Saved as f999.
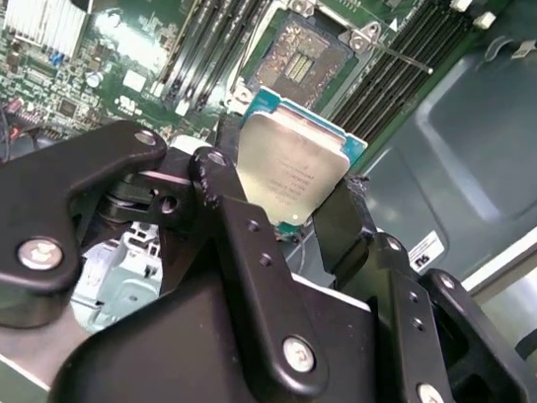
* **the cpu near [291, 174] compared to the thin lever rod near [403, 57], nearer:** The cpu
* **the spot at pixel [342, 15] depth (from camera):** 247 mm
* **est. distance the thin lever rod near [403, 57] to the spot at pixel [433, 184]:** 91 mm
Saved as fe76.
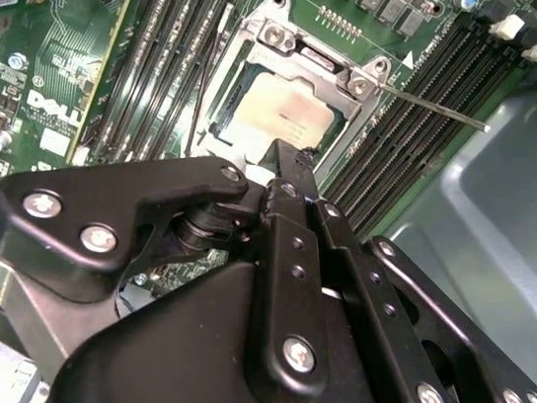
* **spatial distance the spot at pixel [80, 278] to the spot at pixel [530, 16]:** 197 mm
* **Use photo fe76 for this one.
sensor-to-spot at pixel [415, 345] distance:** 80 mm
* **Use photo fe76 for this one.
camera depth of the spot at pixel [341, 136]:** 196 mm
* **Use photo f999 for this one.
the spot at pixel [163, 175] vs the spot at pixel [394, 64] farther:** The spot at pixel [394, 64]
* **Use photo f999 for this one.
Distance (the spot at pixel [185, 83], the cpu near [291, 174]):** 156 mm
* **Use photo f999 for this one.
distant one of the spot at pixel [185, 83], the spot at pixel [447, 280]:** The spot at pixel [185, 83]
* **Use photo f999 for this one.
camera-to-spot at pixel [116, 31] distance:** 252 mm
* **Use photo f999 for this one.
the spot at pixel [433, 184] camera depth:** 243 mm
